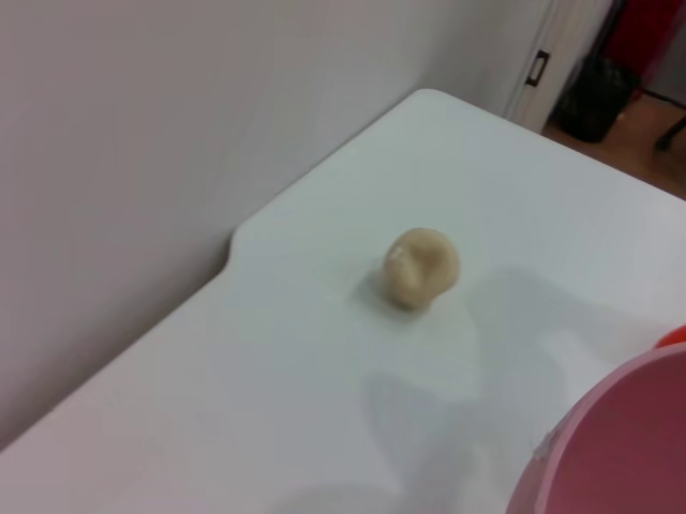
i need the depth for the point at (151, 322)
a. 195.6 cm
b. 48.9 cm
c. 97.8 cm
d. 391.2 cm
b.
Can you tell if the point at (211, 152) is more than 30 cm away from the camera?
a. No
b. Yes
b.
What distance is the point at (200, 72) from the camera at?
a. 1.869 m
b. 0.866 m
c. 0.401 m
c.
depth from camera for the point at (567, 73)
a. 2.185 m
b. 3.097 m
a.
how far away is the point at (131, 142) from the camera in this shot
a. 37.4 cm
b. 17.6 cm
a.
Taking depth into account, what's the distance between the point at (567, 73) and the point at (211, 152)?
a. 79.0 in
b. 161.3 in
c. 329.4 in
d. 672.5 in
a.
